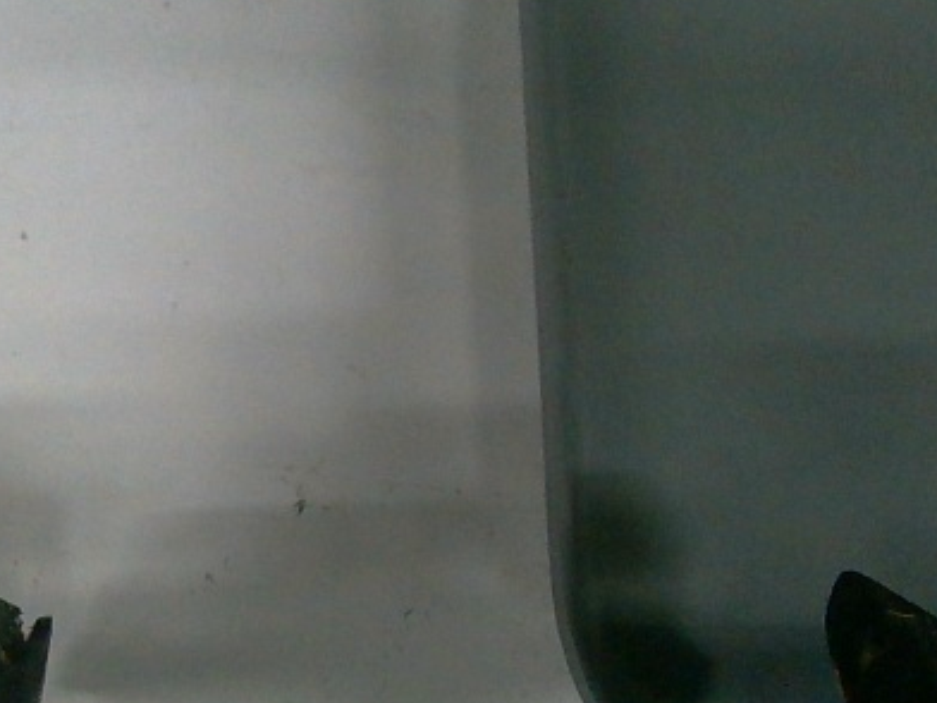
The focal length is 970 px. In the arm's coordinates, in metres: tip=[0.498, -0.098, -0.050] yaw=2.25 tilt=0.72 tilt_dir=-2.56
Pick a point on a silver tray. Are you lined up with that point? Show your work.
Silver tray: pixel (794, 290)
Going straight down, the gripper lands at: (401, 615)
Offset right in the image ≈ 0.051 m
Offset up in the image ≈ 0.037 m
Image right, in the arm's axes = (cos(yaw), sin(yaw)) = (cos(2.25), sin(2.25)) = (-0.628, 0.778)
Image up, in the arm's axes = (-sin(yaw), cos(yaw)) = (-0.778, -0.628)
Move = offset right × image right + offset up × image up = 0.051 × (-0.628, 0.778) + 0.037 × (-0.778, -0.628) = (-0.061, 0.016) m
Goal = tip + move = (0.498, -0.098) + (-0.061, 0.016) = (0.437, -0.082) m
Distance to move = √((-0.061)² + 0.016²) = 0.063 m
Lined up (within 0.02 m)? 0.063 ≥ 0.02, so no
